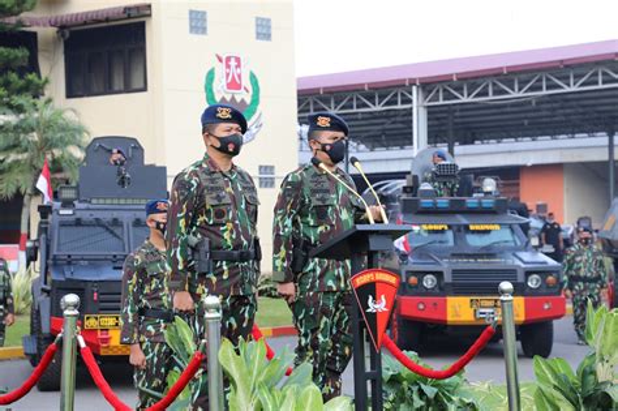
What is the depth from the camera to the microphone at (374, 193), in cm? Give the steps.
Edge pixels: (352, 156), (388, 222)
Real size parallel to the image plane ≈ 40.7 cm
Size in pixels = √((388 − 352)² + (222 − 156)²) = 75 px
Focal length ≈ 1220 px
Depth = focal length × real size ÷ size in pixels = 1220 × 40.7 ÷ 75 = 662.1 cm
